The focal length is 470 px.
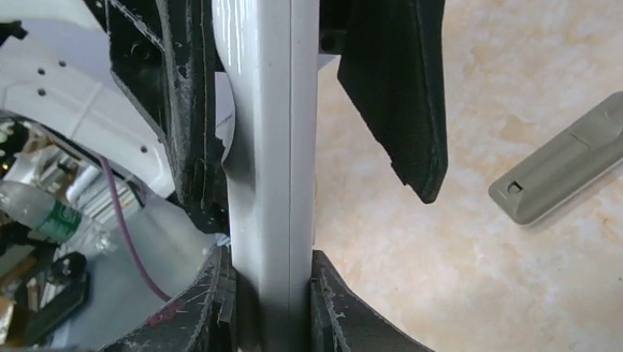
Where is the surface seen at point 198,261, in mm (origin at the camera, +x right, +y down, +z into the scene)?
(-156, 117, 627)

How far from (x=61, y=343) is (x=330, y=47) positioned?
759 mm

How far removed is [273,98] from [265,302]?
4.3 cm

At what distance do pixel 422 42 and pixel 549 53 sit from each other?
41.6 cm

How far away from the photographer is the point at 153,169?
456mm

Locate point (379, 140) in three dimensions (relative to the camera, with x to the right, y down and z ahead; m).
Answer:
(0.020, -0.011, 0.142)

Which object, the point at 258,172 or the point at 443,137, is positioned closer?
the point at 258,172

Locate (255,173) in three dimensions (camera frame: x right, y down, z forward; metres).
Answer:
(-0.012, -0.001, 0.097)

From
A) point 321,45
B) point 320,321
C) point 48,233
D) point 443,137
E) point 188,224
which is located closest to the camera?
point 320,321

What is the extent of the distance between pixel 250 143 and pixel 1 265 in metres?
3.320

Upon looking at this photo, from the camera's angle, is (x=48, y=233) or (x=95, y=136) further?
(x=48, y=233)

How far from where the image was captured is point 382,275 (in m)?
0.441

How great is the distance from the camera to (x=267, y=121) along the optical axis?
92 mm

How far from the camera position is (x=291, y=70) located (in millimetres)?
90

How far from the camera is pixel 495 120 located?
0.465 meters

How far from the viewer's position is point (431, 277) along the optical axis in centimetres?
40.9

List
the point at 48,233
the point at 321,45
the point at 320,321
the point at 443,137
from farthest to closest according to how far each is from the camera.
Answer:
the point at 48,233, the point at 321,45, the point at 443,137, the point at 320,321

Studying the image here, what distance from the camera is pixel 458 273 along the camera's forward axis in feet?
1.301

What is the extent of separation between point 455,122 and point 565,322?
0.232 meters

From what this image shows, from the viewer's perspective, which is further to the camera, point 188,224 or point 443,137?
point 188,224

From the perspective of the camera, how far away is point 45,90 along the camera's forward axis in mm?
402

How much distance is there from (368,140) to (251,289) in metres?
0.471

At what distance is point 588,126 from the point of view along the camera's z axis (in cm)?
37.8
